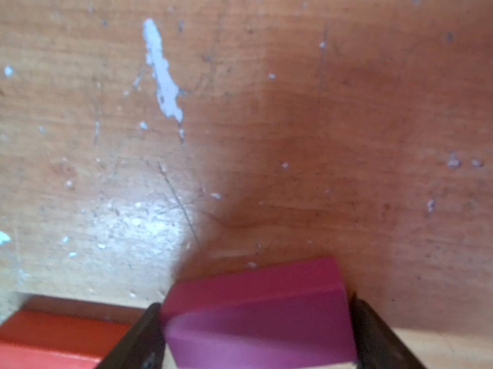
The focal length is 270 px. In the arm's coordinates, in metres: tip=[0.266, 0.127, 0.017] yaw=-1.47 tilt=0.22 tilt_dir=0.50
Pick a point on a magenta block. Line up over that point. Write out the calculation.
Magenta block: pixel (256, 328)
Spot straight below the gripper: (260, 317)
Gap right in the image ≈ 0.000 m
Gap up in the image ≈ 0.005 m (measured in the arm's xy plane; from this camera angle, the point appears below the landing spot)
Image right, in the arm's axes = (cos(yaw), sin(yaw)) = (cos(-1.47), sin(-1.47)) = (0.101, -0.995)
Image up, in the arm's axes = (-sin(yaw), cos(yaw)) = (0.995, 0.101)
Move = gap right × image right + gap up × image up = 0.000 × (0.101, -0.995) + 0.005 × (0.995, 0.101) = (0.005, 0.001) m
Goal = tip + move = (0.266, 0.127) + (0.005, 0.001) = (0.271, 0.128) m
Distance to move = √(0.005² + 0.001²) = 0.005 m
Lined up to begin with (within 0.02 m)? 0.005 < 0.02, so yes
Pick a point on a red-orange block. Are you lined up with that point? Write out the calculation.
Red-orange block: pixel (49, 353)
Spot straight below the gripper: (260, 317)
Gap right in the image ≈ -0.075 m
Gap up in the image ≈ -0.012 m
Image right, in the arm's axes = (cos(yaw), sin(yaw)) = (cos(-1.47), sin(-1.47)) = (0.101, -0.995)
Image up, in the arm's axes = (-sin(yaw), cos(yaw)) = (0.995, 0.101)
Move = gap right × image right + gap up × image up = -0.075 × (0.101, -0.995) + (-0.012) × (0.995, 0.101) = (-0.020, 0.073) m
Goal = tip + move = (0.266, 0.127) + (-0.020, 0.073) = (0.246, 0.200) m
Distance to move = √((-0.020)² + 0.073²) = 0.076 m
Lined up (within 0.02 m)? 0.076 ≥ 0.02, so no
